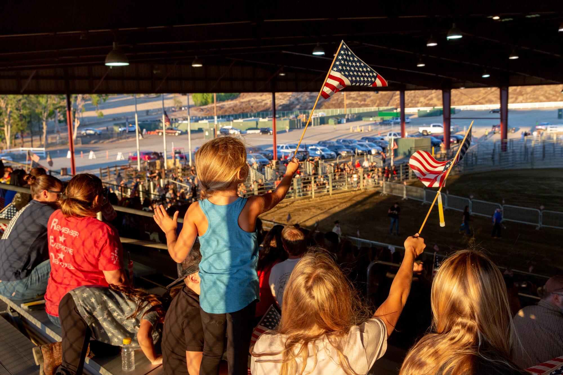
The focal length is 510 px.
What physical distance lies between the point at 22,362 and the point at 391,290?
111 inches

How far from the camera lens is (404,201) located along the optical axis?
23781mm

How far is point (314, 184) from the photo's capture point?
25875 millimetres

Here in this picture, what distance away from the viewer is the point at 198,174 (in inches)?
103

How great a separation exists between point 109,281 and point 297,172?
2475cm

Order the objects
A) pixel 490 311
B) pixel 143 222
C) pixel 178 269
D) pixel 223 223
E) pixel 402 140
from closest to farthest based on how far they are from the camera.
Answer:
pixel 490 311
pixel 223 223
pixel 178 269
pixel 143 222
pixel 402 140

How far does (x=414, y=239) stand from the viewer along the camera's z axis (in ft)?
8.16

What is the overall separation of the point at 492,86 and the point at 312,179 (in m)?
14.6

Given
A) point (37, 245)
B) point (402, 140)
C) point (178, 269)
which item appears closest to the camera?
point (178, 269)

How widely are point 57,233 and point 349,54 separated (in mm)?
2463

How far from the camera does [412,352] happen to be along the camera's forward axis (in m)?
1.97

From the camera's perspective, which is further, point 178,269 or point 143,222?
point 143,222

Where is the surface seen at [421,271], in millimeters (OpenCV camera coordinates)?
(1541, 921, 5562)

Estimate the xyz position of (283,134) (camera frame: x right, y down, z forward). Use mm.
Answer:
(322, -7074, 68062)

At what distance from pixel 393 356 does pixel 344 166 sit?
84.5 ft

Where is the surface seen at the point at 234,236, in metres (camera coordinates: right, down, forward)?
(-0.24, 0.25, 2.57)

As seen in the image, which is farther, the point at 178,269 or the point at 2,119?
the point at 2,119

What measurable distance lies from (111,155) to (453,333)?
57266 mm

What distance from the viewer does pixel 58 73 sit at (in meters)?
23.2

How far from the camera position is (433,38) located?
13.4 metres

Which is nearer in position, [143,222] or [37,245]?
[37,245]

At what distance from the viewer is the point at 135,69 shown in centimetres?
2541

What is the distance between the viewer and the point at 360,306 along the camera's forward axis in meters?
2.32
